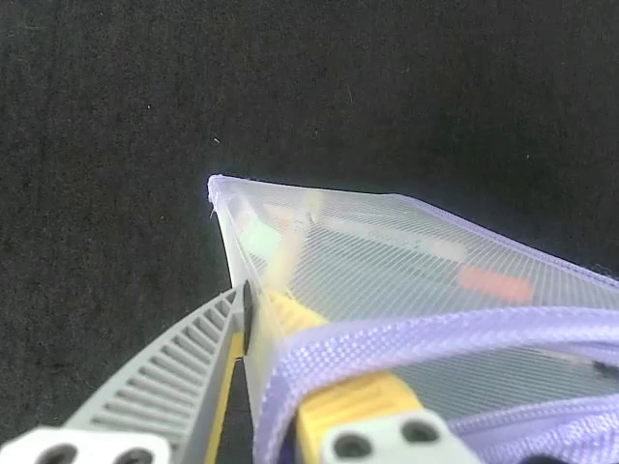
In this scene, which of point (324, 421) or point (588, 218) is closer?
point (324, 421)

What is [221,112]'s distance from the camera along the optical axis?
28.1 centimetres

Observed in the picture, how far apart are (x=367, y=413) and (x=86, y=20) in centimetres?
28.1

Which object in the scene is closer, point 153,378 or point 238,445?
point 153,378

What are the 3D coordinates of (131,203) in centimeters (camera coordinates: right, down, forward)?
(-10.4, -1.4, 27.5)

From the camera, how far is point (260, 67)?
28.3cm

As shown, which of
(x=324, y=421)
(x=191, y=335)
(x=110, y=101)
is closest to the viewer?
(x=324, y=421)

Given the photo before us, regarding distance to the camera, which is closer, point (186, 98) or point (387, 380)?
point (387, 380)

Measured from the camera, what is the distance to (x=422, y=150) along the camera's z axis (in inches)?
11.83

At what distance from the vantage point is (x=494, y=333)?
4.21 inches

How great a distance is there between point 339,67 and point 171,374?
0.243 meters

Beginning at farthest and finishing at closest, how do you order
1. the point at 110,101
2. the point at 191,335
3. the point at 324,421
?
the point at 110,101 → the point at 191,335 → the point at 324,421

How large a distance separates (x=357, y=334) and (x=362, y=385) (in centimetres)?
1.1

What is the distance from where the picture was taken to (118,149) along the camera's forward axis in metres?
0.273

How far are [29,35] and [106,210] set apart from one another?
11.3 centimetres

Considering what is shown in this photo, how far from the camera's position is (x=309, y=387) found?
9.1cm

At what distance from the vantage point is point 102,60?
269 mm

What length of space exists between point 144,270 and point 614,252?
0.334m

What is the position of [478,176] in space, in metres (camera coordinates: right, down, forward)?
(0.125, -0.035, 0.307)

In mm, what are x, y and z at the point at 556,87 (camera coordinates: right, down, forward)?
(183, -98, 313)

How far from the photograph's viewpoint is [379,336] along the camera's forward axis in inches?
3.91

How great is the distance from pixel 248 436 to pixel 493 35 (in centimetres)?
31.9

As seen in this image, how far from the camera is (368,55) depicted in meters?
0.292
